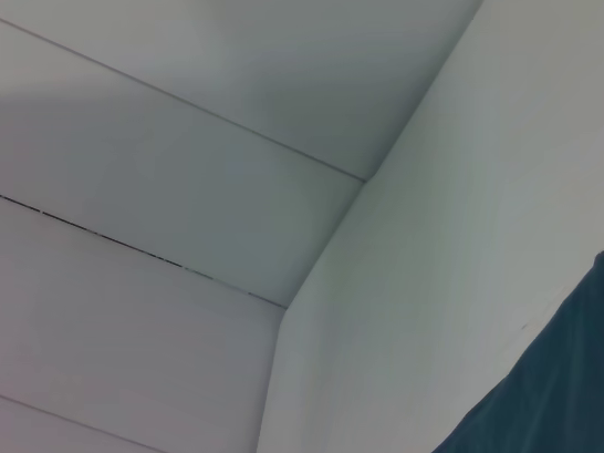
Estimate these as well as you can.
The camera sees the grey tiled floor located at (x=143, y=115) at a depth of 43.8 in.
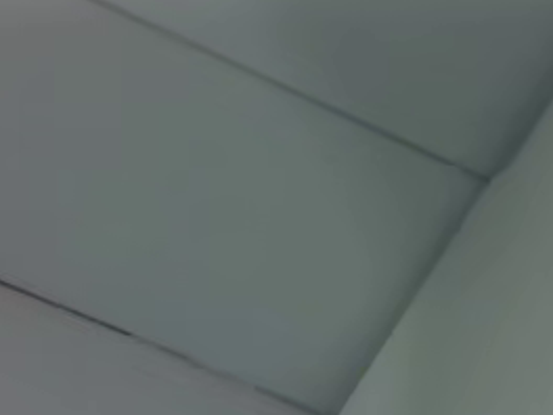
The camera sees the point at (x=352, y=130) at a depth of 44.7 in.
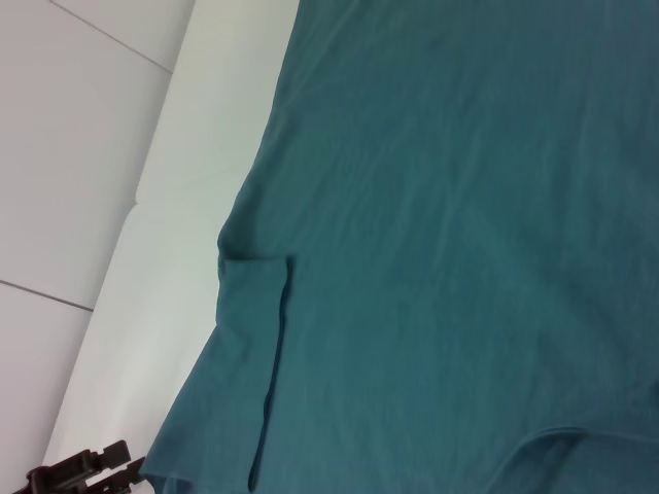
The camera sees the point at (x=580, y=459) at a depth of 11.4 in.
